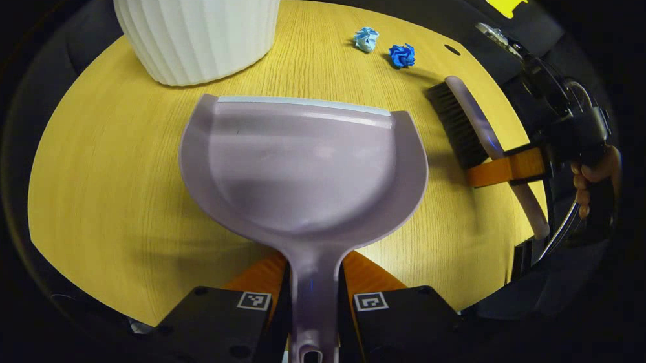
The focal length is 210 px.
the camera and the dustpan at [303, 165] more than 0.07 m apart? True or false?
true
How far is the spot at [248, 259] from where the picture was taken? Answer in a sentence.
The camera is separated from the spot at [248, 259] by 15.0 cm.
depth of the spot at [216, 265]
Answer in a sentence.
The depth of the spot at [216, 265] is 14.3 cm.
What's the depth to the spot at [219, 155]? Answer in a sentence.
The estimated depth of the spot at [219, 155] from the camera is 15.4 cm.
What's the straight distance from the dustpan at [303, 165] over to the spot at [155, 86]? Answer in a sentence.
Measured in 3D, the distance from the dustpan at [303, 165] to the spot at [155, 86] is 24.1 cm.
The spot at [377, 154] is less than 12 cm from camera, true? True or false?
false
